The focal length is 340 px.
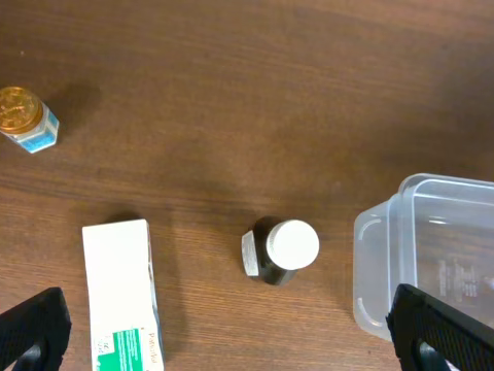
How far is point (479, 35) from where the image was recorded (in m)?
0.440

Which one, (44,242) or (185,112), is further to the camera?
(185,112)

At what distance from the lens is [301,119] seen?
0.361 m

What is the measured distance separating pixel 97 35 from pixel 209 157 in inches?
7.07

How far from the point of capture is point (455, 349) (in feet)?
0.232

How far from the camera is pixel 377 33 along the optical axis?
1.353 feet

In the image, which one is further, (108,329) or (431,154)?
(431,154)

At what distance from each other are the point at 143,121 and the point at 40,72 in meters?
0.115

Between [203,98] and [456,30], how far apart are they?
0.344 m

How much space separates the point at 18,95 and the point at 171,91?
137mm

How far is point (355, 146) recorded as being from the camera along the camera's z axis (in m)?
0.363

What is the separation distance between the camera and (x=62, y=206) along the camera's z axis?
0.294 meters

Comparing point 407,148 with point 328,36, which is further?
point 328,36

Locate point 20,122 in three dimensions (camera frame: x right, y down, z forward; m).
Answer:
(-0.182, -0.051, 0.258)

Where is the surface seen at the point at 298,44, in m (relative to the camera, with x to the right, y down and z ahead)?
(0.058, -0.162, 0.387)

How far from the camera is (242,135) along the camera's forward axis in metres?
0.344

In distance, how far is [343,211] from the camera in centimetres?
34.0
